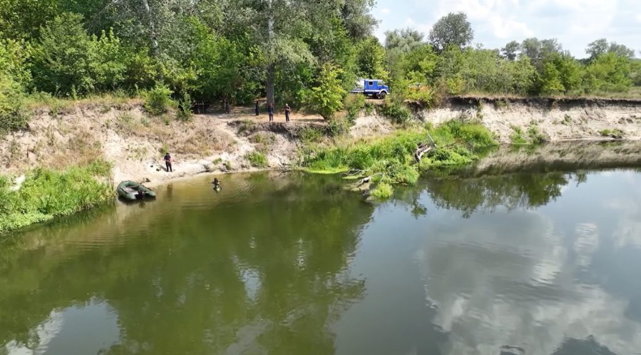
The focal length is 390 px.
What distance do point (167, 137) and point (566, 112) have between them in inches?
1853

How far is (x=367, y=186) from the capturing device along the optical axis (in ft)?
85.6

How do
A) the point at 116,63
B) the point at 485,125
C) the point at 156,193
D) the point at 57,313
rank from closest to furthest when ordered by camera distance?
the point at 57,313 < the point at 156,193 < the point at 116,63 < the point at 485,125

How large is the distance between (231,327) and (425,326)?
20.1 ft

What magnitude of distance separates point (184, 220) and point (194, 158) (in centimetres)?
1062

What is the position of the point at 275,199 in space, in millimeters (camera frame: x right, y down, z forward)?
(-2821, 1381, 24312)

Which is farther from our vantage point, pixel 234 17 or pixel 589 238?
pixel 234 17

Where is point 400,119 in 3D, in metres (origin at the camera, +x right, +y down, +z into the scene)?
(8.27, -5.98, 39.66)

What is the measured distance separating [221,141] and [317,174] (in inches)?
334

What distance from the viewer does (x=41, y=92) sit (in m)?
27.6

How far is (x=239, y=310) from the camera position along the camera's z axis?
13.1 m

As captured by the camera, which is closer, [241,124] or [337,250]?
[337,250]

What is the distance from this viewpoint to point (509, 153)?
39469mm

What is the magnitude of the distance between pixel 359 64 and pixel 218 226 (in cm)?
3191

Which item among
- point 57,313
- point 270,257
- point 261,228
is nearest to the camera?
point 57,313

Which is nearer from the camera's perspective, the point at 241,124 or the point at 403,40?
the point at 241,124

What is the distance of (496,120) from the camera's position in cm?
4559

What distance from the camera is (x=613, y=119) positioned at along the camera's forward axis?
4947 cm

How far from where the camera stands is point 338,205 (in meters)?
23.4

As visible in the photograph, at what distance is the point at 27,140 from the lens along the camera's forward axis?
24766 millimetres

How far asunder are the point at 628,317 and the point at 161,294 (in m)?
16.2

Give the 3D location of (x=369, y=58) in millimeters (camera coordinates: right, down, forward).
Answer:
(5738, -14067, 45625)

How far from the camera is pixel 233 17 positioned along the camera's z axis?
34.0 m
